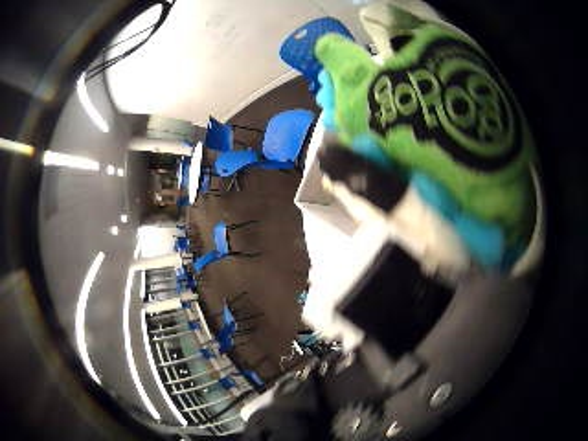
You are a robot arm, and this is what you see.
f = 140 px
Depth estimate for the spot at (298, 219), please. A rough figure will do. 158 centimetres, roughly.
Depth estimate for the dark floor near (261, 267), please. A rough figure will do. 199 centimetres, roughly.
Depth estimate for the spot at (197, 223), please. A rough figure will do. 443 centimetres, roughly.
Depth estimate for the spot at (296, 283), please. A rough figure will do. 157 centimetres, roughly.
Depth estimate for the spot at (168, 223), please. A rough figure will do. 595 centimetres, roughly.
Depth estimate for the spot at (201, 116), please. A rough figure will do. 286 centimetres, roughly.
